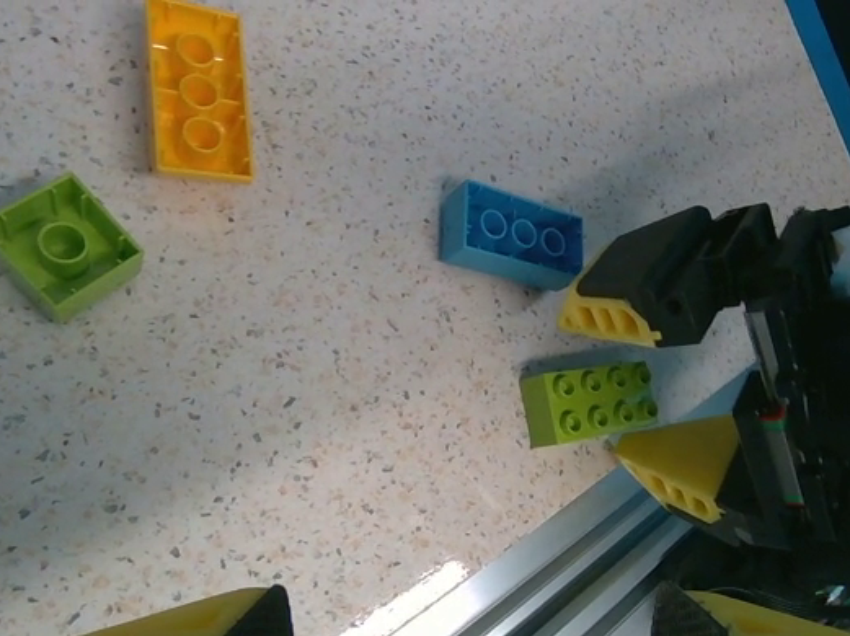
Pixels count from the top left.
The small green brick at pixel (61, 245) or the aluminium rail at pixel (596, 604): which one is farther away from the camera?
aluminium rail
The orange brick at pixel (198, 106) or the green eight-stud brick at pixel (589, 400): which one is farther away from the camera?
green eight-stud brick
Can you measure the orange brick at pixel (198, 106) to the blue brick at pixel (509, 235)? (Unit: centimeters) Round it. Just the number.
13
will need to grip the green eight-stud brick at pixel (589, 400), how wide is it
(Unit: centimeters) Round it. Just the number.
3
